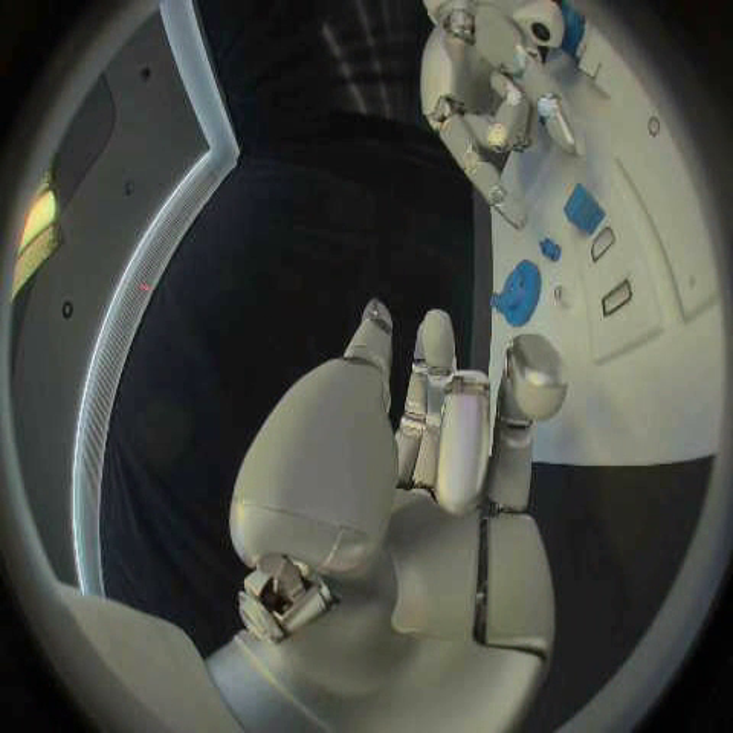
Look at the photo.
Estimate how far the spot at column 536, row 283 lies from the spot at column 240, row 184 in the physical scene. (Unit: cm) Best guess: 161.2 cm.
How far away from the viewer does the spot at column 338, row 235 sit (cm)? Estimated at 78.6 cm.
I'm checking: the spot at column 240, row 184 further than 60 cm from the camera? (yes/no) Yes
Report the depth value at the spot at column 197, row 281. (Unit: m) The spot at column 197, row 281 sits about 0.799 m away.
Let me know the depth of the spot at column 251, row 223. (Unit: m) Approximately 0.876 m.
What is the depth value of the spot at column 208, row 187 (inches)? Roughly 38.6 in.
